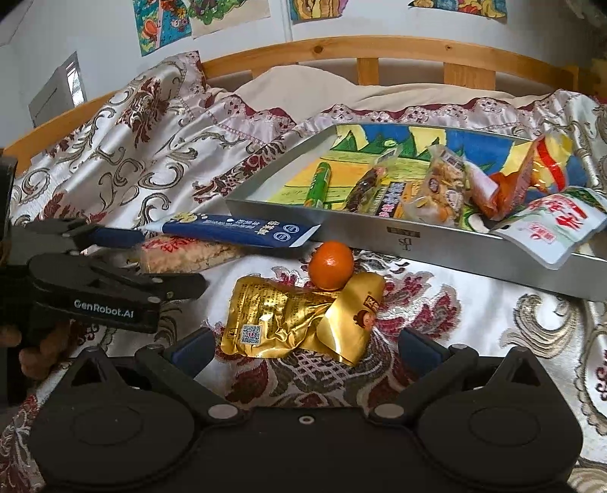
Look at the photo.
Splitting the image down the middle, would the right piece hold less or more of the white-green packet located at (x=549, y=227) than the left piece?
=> More.
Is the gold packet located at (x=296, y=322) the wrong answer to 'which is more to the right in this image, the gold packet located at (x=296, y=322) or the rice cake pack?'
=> No.
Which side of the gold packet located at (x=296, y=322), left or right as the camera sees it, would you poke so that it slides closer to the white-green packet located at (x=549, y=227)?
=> Left.
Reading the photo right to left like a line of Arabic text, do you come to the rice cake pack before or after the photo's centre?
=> After.
